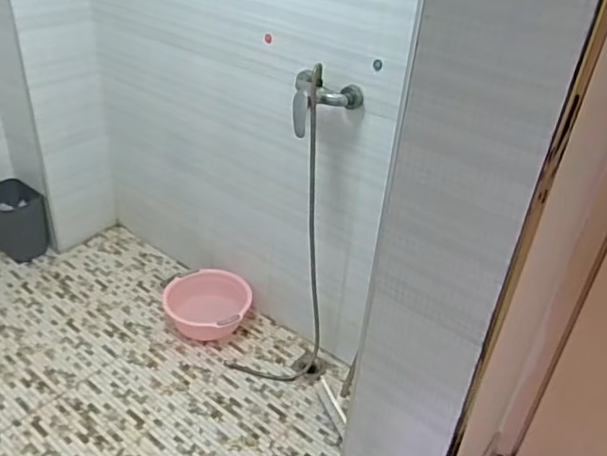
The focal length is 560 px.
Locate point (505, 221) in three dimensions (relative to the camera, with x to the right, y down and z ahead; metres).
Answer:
(0.240, -0.008, 0.662)

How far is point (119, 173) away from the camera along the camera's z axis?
223.6 cm

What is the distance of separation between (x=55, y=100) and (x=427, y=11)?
1.645 meters

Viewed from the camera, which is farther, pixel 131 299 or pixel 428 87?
pixel 131 299

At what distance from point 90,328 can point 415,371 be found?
1.349 m

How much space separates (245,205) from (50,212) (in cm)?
76.2

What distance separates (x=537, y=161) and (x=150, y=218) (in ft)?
6.164

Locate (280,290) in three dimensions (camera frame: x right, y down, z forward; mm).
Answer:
(-80, 215, 1938)

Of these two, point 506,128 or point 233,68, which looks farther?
point 233,68

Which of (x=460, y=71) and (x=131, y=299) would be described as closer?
(x=460, y=71)

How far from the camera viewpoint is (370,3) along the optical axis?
4.285ft

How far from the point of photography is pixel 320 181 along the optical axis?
5.248 ft

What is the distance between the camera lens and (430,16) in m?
0.621

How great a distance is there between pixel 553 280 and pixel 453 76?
0.832 metres

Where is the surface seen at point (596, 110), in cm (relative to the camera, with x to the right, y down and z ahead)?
(58.6, -23.5, 111.6)

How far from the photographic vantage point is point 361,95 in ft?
4.555

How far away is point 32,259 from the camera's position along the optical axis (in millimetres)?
2119

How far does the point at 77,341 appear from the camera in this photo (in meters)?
1.820

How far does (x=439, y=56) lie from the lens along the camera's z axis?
2.097 feet

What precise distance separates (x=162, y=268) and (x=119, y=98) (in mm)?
651

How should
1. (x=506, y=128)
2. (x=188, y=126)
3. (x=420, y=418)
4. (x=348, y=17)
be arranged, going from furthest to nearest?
(x=188, y=126) > (x=348, y=17) > (x=420, y=418) > (x=506, y=128)

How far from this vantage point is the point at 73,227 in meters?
2.195

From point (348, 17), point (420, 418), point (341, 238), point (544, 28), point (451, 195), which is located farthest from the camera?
point (341, 238)
